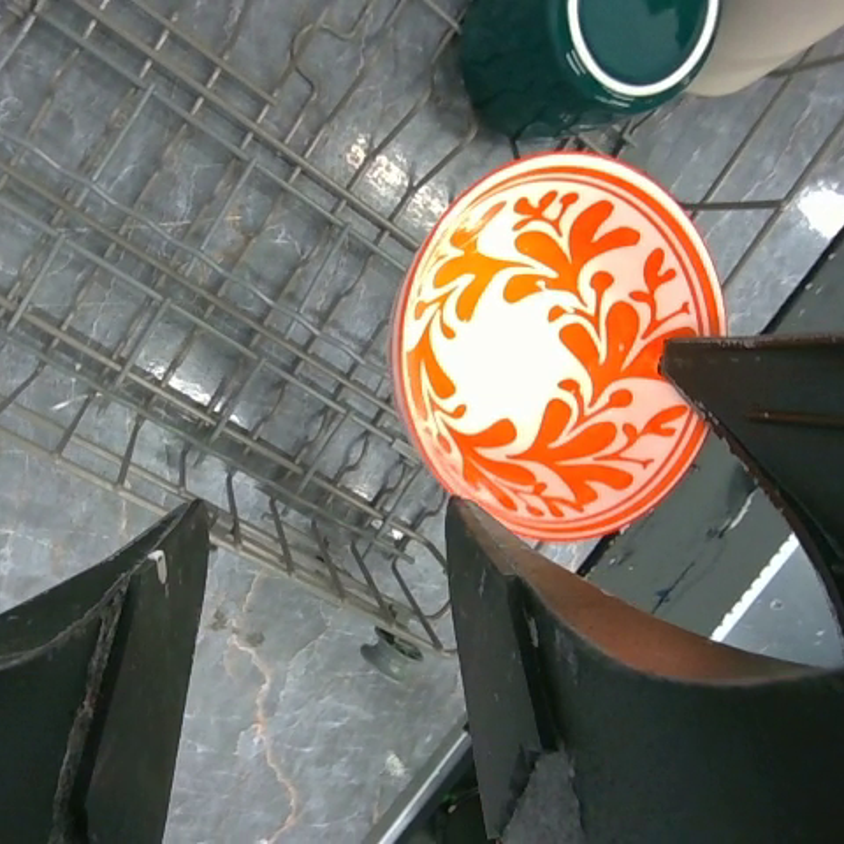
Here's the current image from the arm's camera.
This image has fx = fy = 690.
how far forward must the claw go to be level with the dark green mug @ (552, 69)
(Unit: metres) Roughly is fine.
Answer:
approx. 0.22m
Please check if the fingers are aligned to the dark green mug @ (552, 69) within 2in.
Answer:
no
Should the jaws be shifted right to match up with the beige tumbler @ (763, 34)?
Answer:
yes
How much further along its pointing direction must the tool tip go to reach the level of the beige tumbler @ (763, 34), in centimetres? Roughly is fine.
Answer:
approx. 25cm
